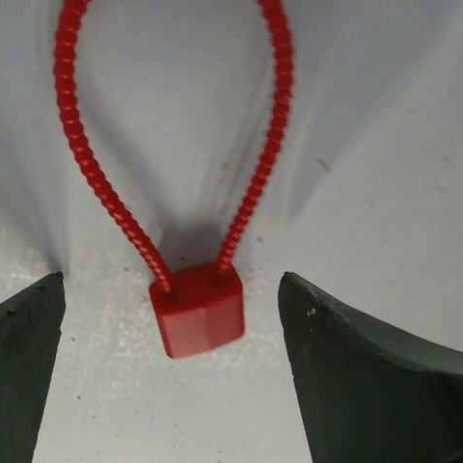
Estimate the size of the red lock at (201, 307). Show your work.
Actual span ≈ 3.2 cm
Edge pixels: (157, 320), (242, 297)
Apparent span = √((242 − 157)² + (320 − 297)²) = 88 px
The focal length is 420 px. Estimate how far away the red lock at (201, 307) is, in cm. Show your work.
Depth = focal length × actual span / apparent span = 420 × 3.2 / 88 = 15.3 cm
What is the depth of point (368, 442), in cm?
8.0
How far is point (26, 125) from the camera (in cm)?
11.4
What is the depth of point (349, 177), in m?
0.146
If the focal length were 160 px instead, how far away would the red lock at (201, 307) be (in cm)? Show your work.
Depth = focal length × actual span / apparent span = 160 × 3.2 / 88 = 5.8 cm
